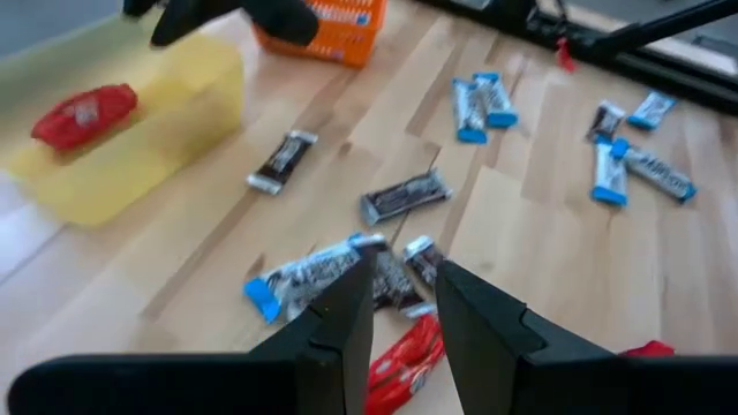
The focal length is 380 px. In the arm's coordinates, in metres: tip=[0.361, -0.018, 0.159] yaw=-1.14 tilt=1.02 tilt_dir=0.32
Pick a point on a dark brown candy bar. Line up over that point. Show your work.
Dark brown candy bar: pixel (270, 179)
Spot straight below the gripper: (344, 397)
Offset right in the image ≈ -0.072 m
Offset up in the image ≈ 0.164 m
Image right, in the arm's axes = (cos(yaw), sin(yaw)) = (cos(-1.14), sin(-1.14)) = (0.418, -0.909)
Image up, in the arm's axes = (-sin(yaw), cos(yaw)) = (0.909, 0.418)
Move = offset right × image right + offset up × image up = -0.072 × (0.418, -0.909) + 0.164 × (0.909, 0.418) = (0.119, 0.134) m
New position = tip + move = (0.361, -0.018) + (0.119, 0.134) = (0.480, 0.116) m
Length of the move = √(0.119² + 0.134²) = 0.179 m
Lined up to begin with (within 0.02 m)? 0.179 ≥ 0.02, so no
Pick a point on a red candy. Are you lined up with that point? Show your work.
Red candy: pixel (85, 114)
Spot straight below the gripper: (344, 397)
Offset right in the image ≈ -0.230 m
Offset up in the image ≈ 0.203 m
Image right, in the arm's axes = (cos(yaw), sin(yaw)) = (cos(-1.14), sin(-1.14)) = (0.418, -0.909)
Image up, in the arm's axes = (-sin(yaw), cos(yaw)) = (0.909, 0.418)
Move = offset right × image right + offset up × image up = -0.230 × (0.418, -0.909) + 0.203 × (0.909, 0.418) = (0.088, 0.294) m
New position = tip + move = (0.361, -0.018) + (0.088, 0.294) = (0.449, 0.276) m
Length of the move = √(0.088² + 0.294²) = 0.307 m
Lined up (within 0.02 m)? 0.307 ≥ 0.02, so no
